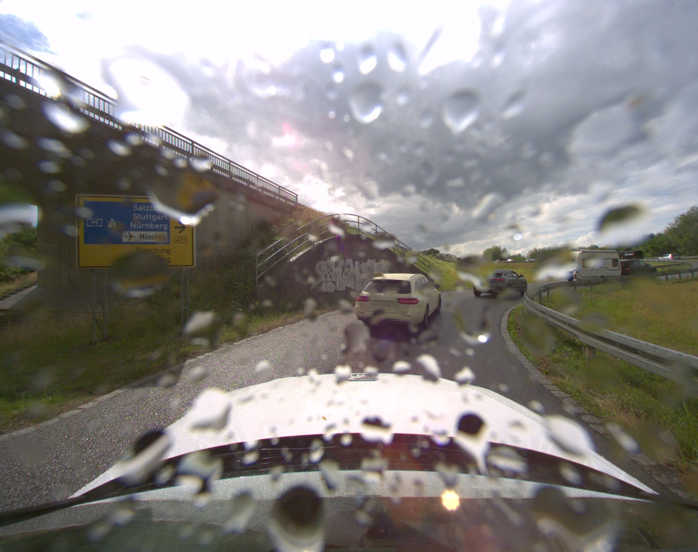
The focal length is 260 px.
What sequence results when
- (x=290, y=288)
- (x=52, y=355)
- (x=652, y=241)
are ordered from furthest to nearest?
(x=652, y=241), (x=290, y=288), (x=52, y=355)

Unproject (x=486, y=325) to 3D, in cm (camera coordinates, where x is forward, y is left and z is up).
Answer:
(753, -381, -145)

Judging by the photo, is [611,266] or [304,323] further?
[611,266]

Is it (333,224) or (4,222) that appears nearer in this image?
(333,224)

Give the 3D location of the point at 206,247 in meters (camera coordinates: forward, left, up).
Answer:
(6.90, 3.89, 0.72)

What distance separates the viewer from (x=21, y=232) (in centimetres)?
5218

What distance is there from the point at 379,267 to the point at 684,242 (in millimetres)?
80304

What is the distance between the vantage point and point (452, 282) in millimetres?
24332

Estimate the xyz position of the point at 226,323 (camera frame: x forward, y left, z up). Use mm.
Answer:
(7942, 3878, -1478)

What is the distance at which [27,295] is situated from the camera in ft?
47.6

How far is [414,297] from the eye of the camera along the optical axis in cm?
641

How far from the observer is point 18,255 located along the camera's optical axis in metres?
40.9

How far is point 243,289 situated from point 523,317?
9.49m

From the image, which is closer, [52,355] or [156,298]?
[52,355]

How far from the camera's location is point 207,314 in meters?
8.76

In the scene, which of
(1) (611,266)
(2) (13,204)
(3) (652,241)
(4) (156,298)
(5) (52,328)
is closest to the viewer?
(5) (52,328)

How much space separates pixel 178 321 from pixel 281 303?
3.32 meters

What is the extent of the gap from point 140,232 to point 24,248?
72138 mm

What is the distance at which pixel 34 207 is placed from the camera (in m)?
13.8

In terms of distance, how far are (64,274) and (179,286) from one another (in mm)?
8911

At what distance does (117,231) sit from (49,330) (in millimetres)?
3701

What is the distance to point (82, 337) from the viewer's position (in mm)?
6768

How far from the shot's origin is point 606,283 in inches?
664
